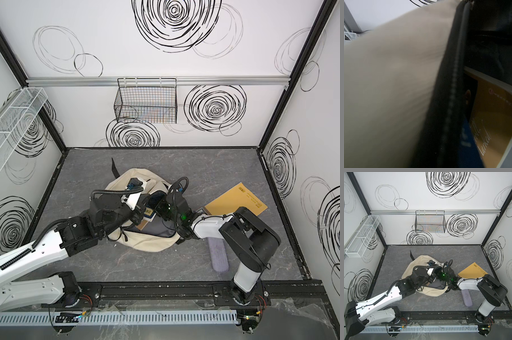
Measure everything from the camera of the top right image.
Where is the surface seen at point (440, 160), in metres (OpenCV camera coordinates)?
(0.006, 0.036, 0.047)

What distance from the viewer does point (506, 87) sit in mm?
95

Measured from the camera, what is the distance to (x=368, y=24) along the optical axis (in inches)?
23.60

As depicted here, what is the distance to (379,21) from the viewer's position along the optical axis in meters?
0.577

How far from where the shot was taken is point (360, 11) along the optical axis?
1.700 ft

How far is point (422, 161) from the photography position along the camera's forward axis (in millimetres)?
48

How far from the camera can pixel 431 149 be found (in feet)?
0.176

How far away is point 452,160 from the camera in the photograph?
0.170 feet

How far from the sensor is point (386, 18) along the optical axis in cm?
55.7

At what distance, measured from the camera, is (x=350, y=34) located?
1.893ft
